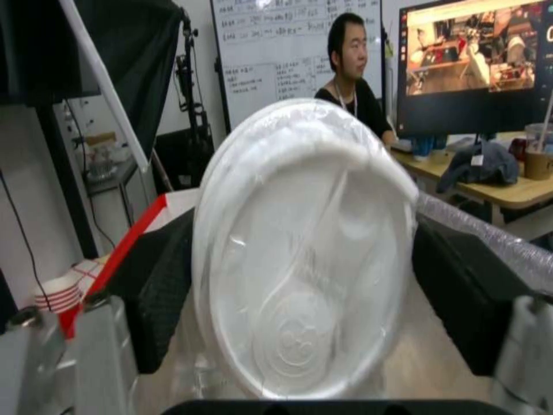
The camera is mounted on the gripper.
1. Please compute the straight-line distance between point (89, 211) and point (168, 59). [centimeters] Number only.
64.5
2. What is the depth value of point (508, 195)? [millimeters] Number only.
881
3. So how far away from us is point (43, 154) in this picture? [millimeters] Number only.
989
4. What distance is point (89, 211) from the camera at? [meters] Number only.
1.265
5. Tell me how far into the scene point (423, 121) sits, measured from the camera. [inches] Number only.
42.7
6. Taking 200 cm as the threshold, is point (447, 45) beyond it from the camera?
no
